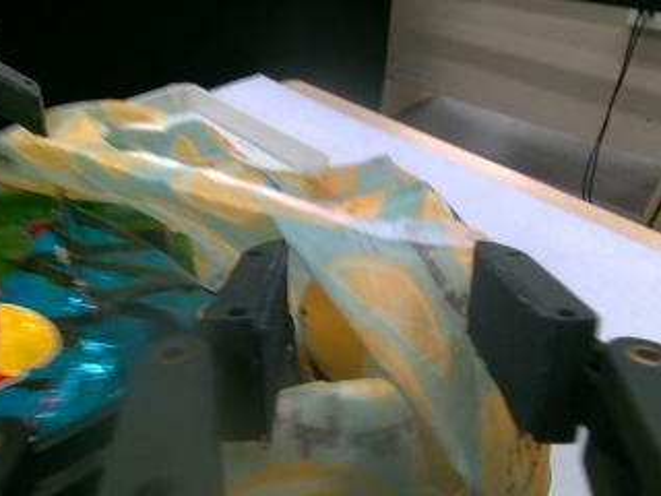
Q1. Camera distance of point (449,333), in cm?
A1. Looks like 11.7cm.

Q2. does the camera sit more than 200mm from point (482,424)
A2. no

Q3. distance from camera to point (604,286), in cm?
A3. It's about 34.9cm away.

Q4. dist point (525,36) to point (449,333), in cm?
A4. 154.2cm or so.

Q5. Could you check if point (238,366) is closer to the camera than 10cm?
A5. yes

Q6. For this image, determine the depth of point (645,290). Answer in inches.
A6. Somewhere near 13.6in.

